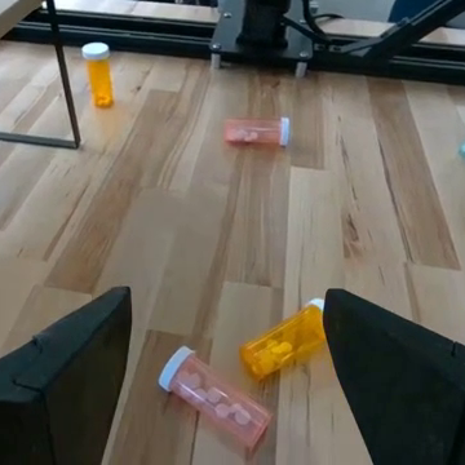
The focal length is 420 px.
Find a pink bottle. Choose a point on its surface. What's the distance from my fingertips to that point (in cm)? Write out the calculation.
Where the fingertips would meet: pixel (236, 309), depth ≈ 11.0 cm
Pink bottle: pixel (187, 379), depth ≈ 23.9 cm
Forward = object depth - fingertip depth = 23.9 - 11.0 = 12.9 cm
Right of the fingertips ≈ -1.6 cm
Down from the fingertips ≈ 6.3 cm
Total distance = √(forward² + right² + down²) = √(12.9² + (-1.6)² + 6.3²) = 14.4 cm
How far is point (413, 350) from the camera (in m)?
0.072
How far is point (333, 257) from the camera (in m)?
0.323
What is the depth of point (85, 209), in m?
0.355
